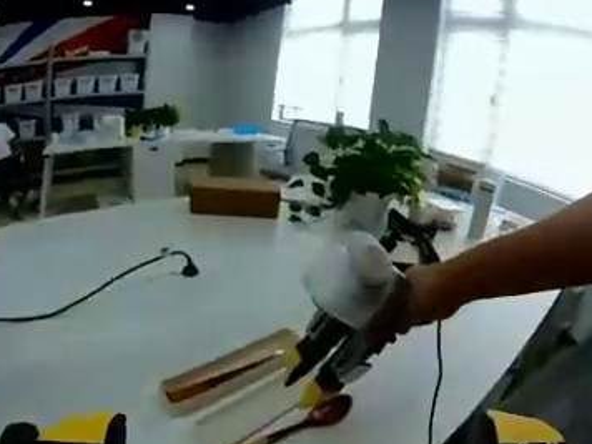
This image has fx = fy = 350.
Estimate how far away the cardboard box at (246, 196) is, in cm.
117.2
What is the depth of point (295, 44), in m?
4.14
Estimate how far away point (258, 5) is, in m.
4.57
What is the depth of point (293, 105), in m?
4.36
